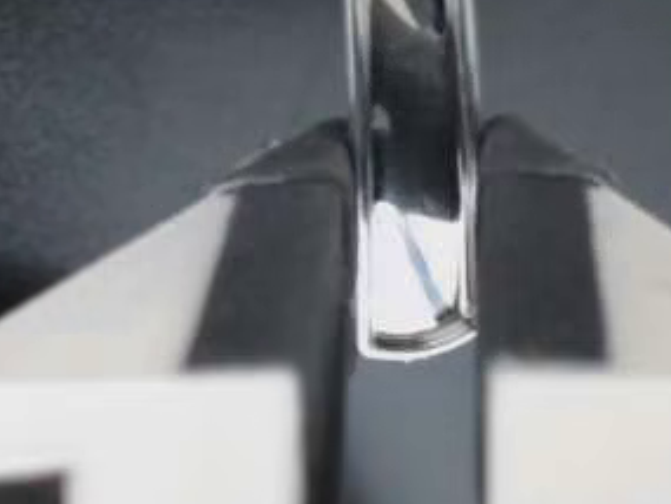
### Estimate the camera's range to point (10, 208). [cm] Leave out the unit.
21.3

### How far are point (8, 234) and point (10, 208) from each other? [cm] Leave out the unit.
0.4

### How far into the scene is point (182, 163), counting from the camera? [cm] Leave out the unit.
21.3

